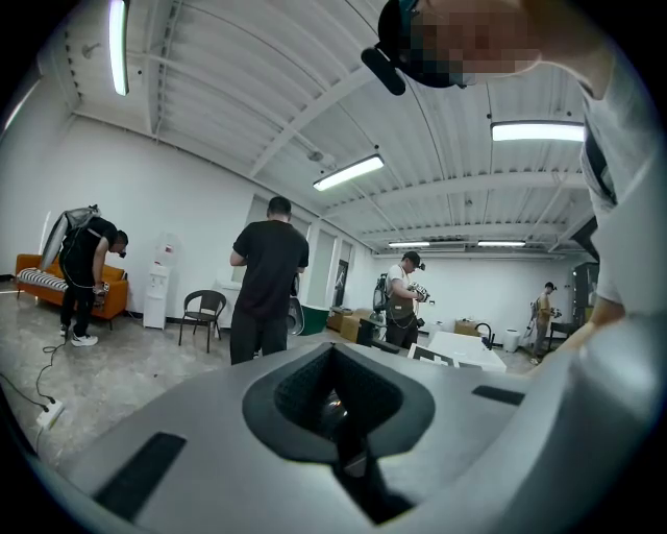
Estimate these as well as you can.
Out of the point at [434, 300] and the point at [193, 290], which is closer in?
The point at [193, 290] is in front.
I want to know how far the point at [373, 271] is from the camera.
That's 5.26 meters.
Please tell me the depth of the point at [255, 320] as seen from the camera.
It's about 0.96 meters away.
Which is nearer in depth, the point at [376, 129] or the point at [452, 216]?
The point at [376, 129] is the nearer one.
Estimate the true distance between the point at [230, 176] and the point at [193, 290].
approx 2.12 meters
